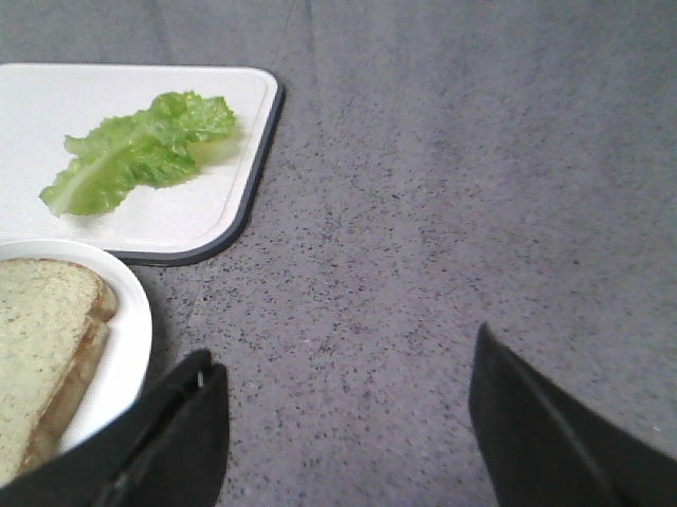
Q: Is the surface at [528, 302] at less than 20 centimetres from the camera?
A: No
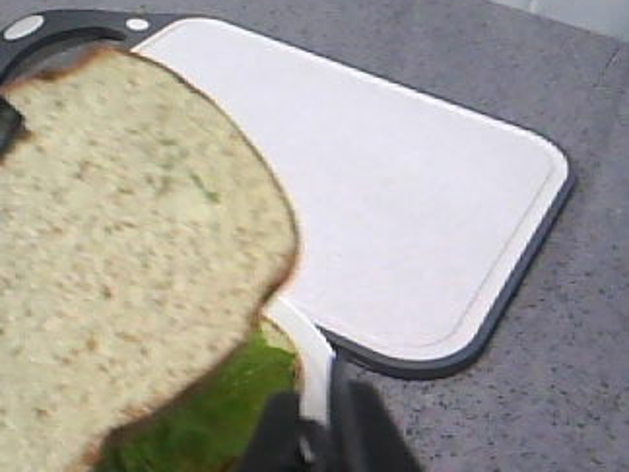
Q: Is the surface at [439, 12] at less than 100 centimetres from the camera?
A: Yes
